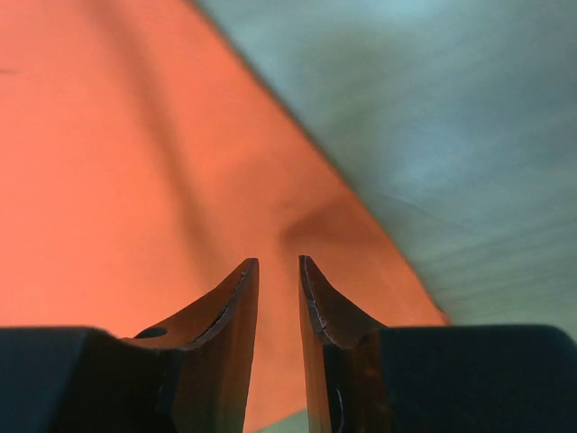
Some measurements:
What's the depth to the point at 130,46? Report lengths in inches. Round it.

Somewhere near 6 in.

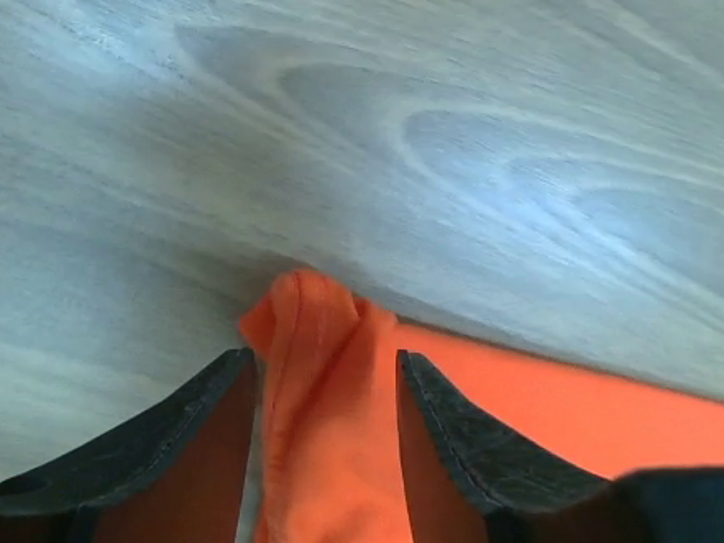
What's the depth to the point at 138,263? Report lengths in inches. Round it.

Somewhere near 7 in.

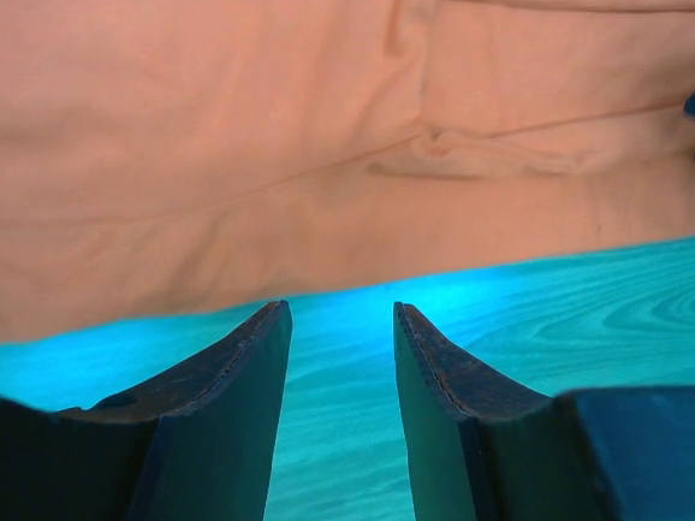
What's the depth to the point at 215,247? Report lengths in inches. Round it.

Somewhere near 8 in.

